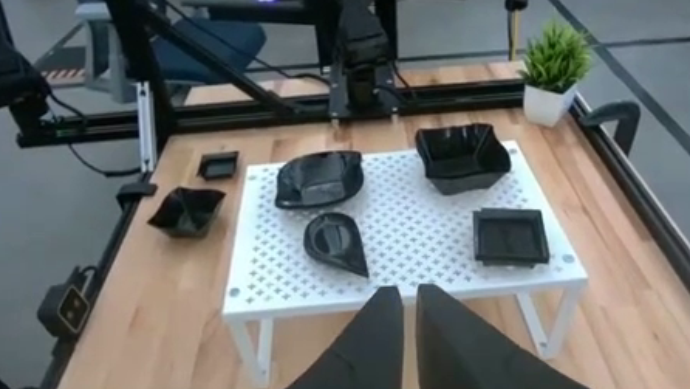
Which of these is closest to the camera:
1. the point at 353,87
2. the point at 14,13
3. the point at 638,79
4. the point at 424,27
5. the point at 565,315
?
the point at 565,315

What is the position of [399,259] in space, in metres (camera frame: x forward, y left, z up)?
(0.457, -0.051, -0.060)

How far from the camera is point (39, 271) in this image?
183.9cm

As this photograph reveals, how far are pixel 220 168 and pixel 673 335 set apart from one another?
0.66 metres

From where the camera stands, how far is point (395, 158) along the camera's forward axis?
58.2cm

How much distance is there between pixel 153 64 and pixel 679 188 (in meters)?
2.01

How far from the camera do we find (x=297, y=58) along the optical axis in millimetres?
2958

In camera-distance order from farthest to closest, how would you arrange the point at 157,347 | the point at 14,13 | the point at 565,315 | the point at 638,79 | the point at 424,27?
the point at 14,13 → the point at 424,27 → the point at 638,79 → the point at 157,347 → the point at 565,315

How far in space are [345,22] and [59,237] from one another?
1650mm

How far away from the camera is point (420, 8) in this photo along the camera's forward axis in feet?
11.94

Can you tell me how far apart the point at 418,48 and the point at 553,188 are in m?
2.58

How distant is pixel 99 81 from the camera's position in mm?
1941

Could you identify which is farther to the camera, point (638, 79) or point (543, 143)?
point (638, 79)

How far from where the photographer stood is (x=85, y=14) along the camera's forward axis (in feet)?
5.37

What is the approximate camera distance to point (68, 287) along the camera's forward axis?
23.18 inches

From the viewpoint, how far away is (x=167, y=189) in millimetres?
795

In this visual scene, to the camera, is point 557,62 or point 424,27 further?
point 424,27

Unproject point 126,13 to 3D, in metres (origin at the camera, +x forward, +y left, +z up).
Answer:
(0.789, 0.333, 0.276)

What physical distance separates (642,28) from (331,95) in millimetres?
3049

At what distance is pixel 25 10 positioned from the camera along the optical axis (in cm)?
399.2

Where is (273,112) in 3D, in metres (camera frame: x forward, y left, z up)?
(0.918, 0.128, 0.147)

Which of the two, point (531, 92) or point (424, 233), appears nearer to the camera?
point (424, 233)

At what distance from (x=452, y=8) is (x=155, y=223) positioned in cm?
336.3
